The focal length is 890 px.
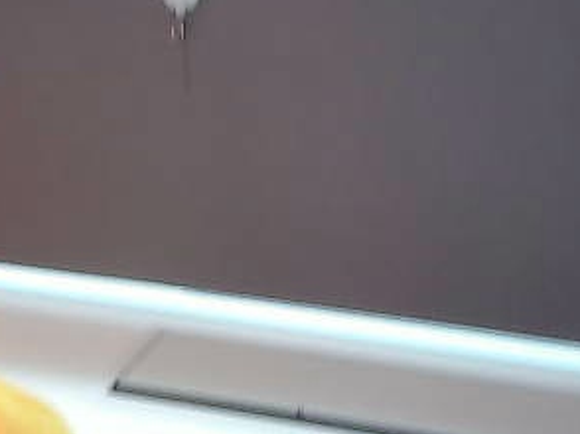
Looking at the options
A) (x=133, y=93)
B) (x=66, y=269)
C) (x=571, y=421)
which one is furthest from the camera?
(x=66, y=269)

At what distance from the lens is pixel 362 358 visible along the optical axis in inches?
24.97

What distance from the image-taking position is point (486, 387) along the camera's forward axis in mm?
601

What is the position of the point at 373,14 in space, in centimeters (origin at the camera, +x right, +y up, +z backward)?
(5.6, 13.5, -58.8)

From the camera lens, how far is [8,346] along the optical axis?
2.063ft

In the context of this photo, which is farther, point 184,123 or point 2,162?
point 2,162

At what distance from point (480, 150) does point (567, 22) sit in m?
0.100

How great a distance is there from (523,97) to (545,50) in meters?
0.034

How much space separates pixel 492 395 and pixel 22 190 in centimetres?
37.3

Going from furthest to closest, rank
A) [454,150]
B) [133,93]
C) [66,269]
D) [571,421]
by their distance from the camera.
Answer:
[66,269] → [133,93] → [454,150] → [571,421]

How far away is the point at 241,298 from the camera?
0.676 metres

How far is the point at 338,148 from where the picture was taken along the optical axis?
2.037ft

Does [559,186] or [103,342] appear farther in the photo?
[103,342]

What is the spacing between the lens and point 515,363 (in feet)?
2.097

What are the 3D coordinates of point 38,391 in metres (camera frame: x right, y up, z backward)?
(-0.156, -0.108, -0.571)

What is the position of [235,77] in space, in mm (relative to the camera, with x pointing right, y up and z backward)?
(-38, 97, -622)

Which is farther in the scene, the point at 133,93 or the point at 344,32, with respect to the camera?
the point at 133,93

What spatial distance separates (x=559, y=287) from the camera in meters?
0.616

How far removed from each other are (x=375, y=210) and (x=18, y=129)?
0.273 meters

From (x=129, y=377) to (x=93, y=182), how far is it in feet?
0.516

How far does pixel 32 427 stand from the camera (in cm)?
41.6

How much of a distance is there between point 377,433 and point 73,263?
28.1 cm

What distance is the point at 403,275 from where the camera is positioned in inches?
25.15
